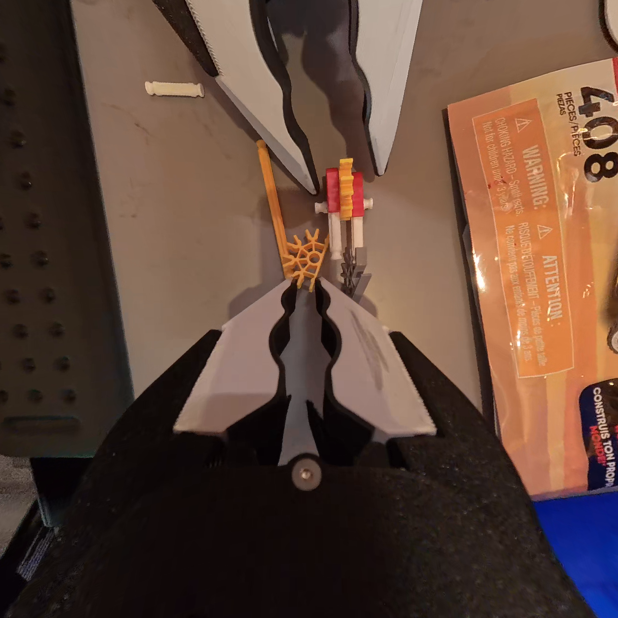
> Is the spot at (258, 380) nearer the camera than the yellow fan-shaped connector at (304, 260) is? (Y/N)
Y
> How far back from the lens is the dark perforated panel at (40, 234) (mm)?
Depth: 152 mm.
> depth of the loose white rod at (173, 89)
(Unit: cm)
The loose white rod at (173, 89) sits about 15.2 cm away.
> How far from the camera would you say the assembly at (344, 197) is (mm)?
About 131 mm from the camera.
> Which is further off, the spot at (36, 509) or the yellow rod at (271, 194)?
Looks like the spot at (36, 509).
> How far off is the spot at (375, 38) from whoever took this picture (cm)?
It's 8.9 cm away.
